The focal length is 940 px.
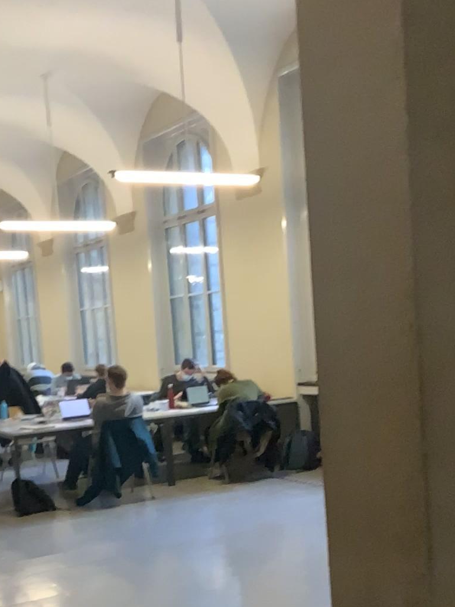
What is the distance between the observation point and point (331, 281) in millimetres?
3164

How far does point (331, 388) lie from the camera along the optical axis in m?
3.23

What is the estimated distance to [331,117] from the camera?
321 cm

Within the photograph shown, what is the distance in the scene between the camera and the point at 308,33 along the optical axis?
335 centimetres

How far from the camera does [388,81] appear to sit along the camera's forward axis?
116 inches

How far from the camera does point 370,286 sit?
3057 millimetres

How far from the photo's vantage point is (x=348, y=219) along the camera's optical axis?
10.1ft

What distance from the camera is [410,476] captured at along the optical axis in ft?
9.86

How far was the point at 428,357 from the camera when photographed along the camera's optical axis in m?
2.89

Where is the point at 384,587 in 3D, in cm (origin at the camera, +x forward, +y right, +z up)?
(310, 53, -95)
